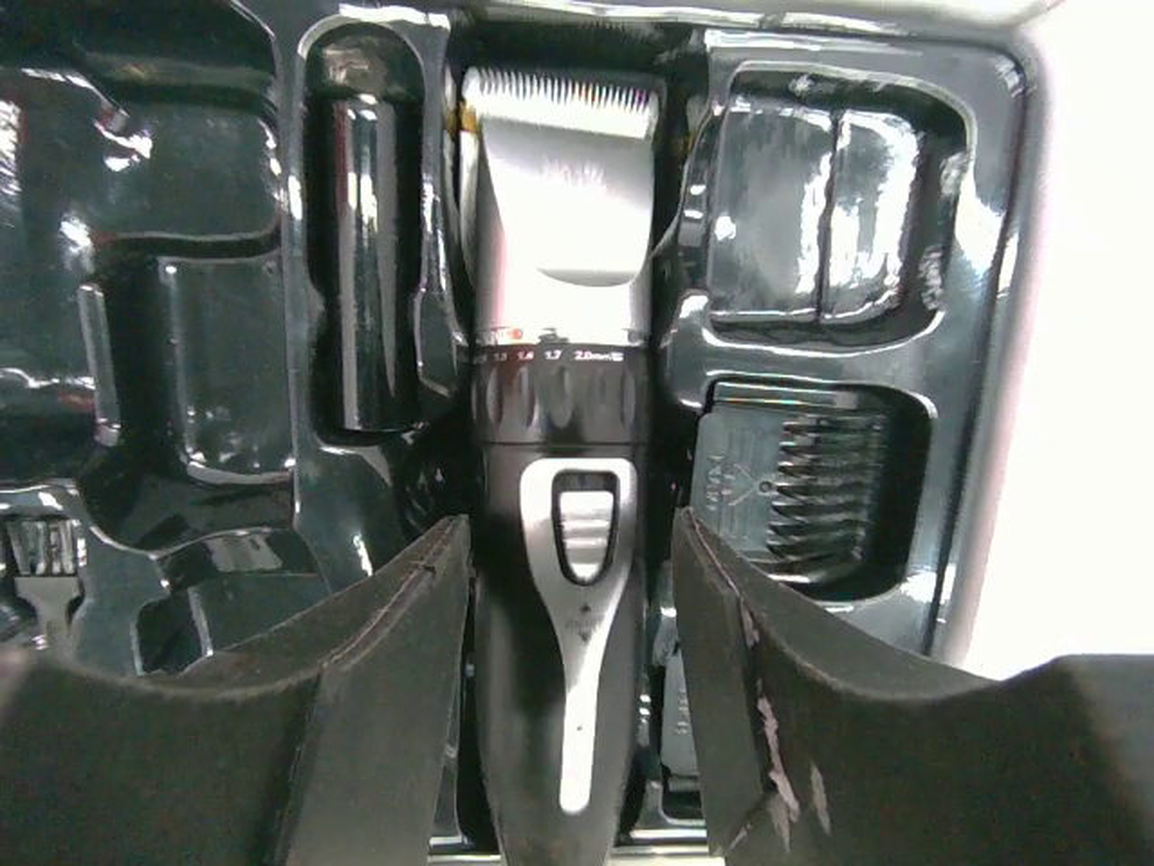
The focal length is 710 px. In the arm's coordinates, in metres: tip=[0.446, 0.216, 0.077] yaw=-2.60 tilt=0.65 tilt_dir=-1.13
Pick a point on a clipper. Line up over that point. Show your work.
Clipper: at (550, 271)
Spot straight below the gripper: (571, 532)
Gap right in the picture ≈ -0.003 m
Gap up in the picture ≈ 0.053 m
Picture right, in the arm's axes = (cos(yaw), sin(yaw)) = (cos(-2.60), sin(-2.60)) = (-0.857, -0.516)
Picture up, in the arm's axes = (-sin(yaw), cos(yaw)) = (0.516, -0.857)
Move = gap right · picture right + gap up · picture up = -0.003 · (-0.857, -0.516) + 0.053 · (0.516, -0.857) = (0.030, -0.044) m
Target = tip + move = (0.446, 0.216) + (0.030, -0.044) = (0.476, 0.172) m
Distance to move = √(0.030² + (-0.044)²) = 0.053 m
Already lined up (within 0.02 m)? 0.053 ≥ 0.02, so no
